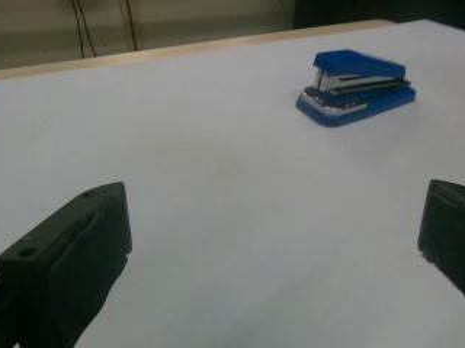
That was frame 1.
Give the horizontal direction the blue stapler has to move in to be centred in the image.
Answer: Left.
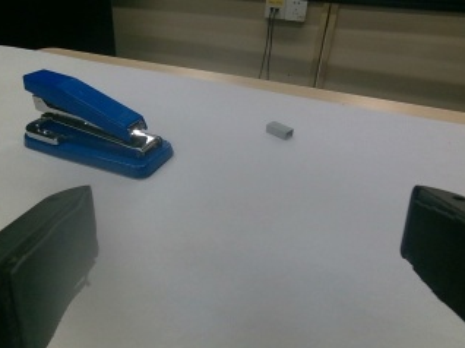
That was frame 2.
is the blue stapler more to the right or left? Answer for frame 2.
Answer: Left.
